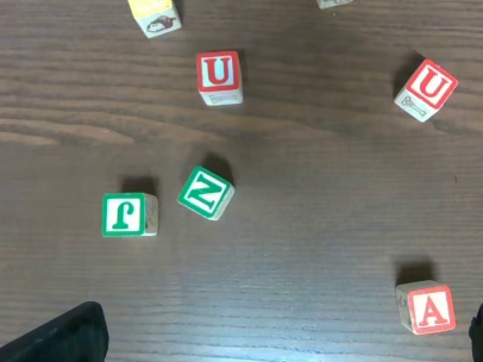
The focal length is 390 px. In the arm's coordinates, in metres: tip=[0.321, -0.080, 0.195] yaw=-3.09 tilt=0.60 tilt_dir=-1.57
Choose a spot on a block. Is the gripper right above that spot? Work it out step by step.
Block: at (427, 310)
Spot straight below the gripper: (274, 270)
Gap right in the picture ≈ 0.106 m
Gap up in the picture ≈ -0.024 m
Picture right, in the arm's axes = (cos(yaw), sin(yaw)) = (cos(-3.09), sin(-3.09)) = (-0.999, -0.052)
Picture up, in the arm's axes = (-sin(yaw), cos(yaw)) = (0.052, -0.999)
Move = gap right × picture right + gap up × picture up = 0.106 × (-0.999, -0.052) + (-0.024) × (0.052, -0.999) = (-0.107, 0.018) m
New position = tip + move = (0.321, -0.080) + (-0.107, 0.018) = (0.214, -0.062) m
Length of the move = √((-0.107)² + 0.018²) = 0.109 m
Lined up (within 0.02 m)? 0.109 ≥ 0.02, so no
